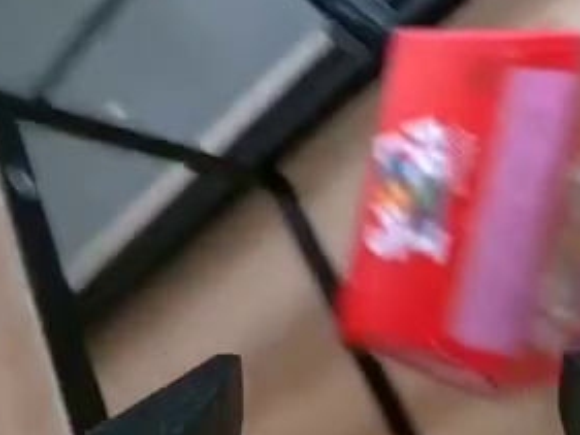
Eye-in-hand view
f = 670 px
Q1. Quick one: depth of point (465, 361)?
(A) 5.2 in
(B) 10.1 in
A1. (A) 5.2 in

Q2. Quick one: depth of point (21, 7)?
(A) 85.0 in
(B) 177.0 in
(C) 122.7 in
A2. (A) 85.0 in

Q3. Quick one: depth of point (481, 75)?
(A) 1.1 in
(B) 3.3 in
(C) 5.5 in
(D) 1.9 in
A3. (C) 5.5 in

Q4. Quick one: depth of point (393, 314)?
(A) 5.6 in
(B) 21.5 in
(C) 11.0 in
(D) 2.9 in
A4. (A) 5.6 in

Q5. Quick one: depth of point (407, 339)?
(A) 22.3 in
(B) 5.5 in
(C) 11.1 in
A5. (B) 5.5 in

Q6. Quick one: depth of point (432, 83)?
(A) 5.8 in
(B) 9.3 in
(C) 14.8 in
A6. (A) 5.8 in

